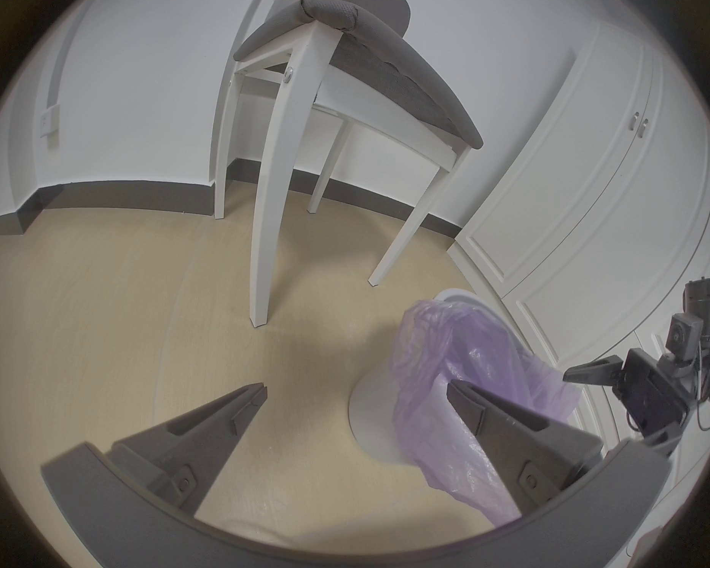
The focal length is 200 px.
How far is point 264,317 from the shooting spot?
33.2 centimetres

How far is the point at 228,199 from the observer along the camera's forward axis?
1.844 feet

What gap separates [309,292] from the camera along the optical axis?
454mm

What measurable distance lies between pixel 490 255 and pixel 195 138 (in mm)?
1107

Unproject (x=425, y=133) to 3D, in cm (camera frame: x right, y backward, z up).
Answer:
(9.8, -22.6, 20.9)

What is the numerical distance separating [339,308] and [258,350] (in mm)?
204

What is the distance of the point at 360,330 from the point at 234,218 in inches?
19.01

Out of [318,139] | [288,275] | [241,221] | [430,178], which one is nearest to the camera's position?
[288,275]

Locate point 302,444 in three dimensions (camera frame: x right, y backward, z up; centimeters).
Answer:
(-7.9, -24.3, -24.6)

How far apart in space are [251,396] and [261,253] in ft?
0.618

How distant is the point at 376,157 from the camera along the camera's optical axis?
0.756 meters

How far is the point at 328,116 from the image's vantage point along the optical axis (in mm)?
591

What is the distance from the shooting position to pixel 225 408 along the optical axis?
0.194 ft

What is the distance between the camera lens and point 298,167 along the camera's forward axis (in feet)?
2.330

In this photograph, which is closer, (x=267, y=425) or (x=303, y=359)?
(x=267, y=425)

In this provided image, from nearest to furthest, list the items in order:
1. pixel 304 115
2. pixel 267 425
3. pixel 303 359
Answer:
pixel 304 115 < pixel 267 425 < pixel 303 359

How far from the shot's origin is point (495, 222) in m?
0.752

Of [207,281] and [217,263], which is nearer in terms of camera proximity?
[207,281]

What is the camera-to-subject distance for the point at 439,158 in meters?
0.287

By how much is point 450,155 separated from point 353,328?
401 mm

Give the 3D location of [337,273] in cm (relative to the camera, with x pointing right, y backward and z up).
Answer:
(-4.7, -54.0, 3.0)

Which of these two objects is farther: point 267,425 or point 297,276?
point 297,276

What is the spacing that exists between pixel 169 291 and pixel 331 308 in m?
0.348
